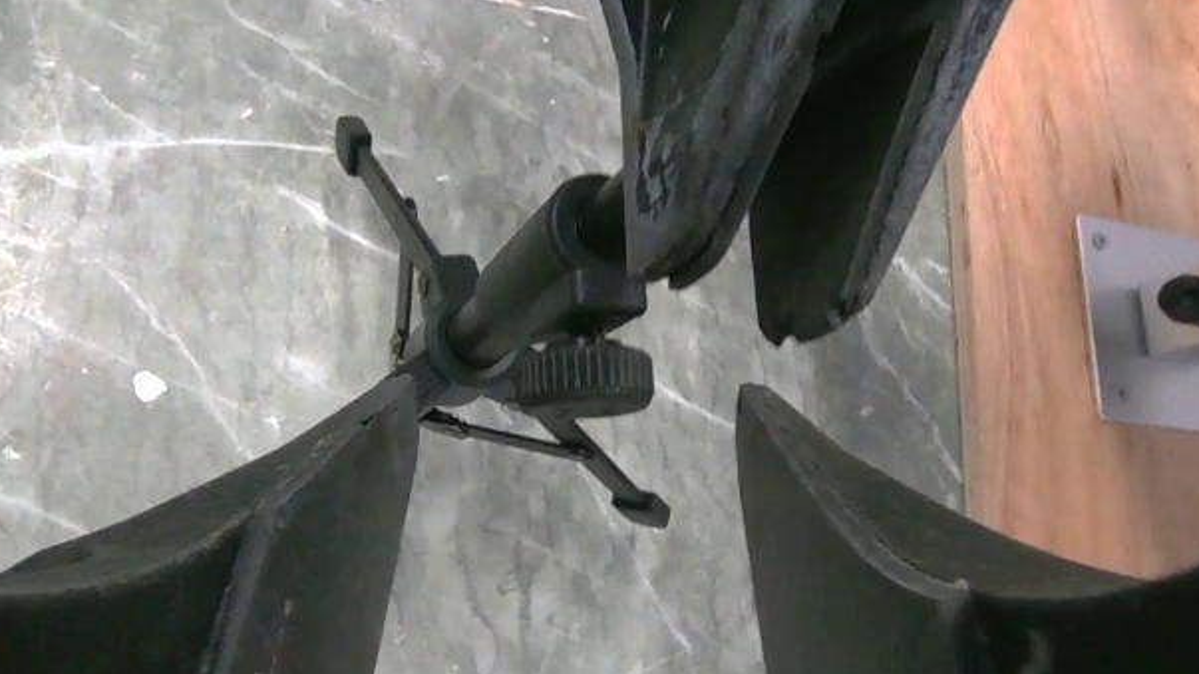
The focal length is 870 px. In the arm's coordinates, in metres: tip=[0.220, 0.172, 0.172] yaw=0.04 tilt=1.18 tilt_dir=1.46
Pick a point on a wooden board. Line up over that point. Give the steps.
Wooden board: pixel (1118, 118)
Where the gripper would land: (570, 406)
Error right in the picture ≈ 0.340 m
Error up in the picture ≈ 0.192 m
Picture right, in the arm's axes = (cos(yaw), sin(yaw)) = (cos(0.04), sin(0.04)) = (0.999, 0.040)
Picture up, in the arm's axes = (-sin(yaw), cos(yaw)) = (-0.040, 0.999)
Move = error right · picture right + error up · picture up = 0.340 · (0.999, 0.040) + 0.192 · (-0.040, 0.999) = (0.332, 0.205) m
New position = tip + move = (0.220, 0.172) + (0.332, 0.205) = (0.552, 0.377) m
Distance to move = √(0.332² + 0.205²) = 0.390 m
Lined up to begin with (within 0.02 m)? 0.390 ≥ 0.02, so no
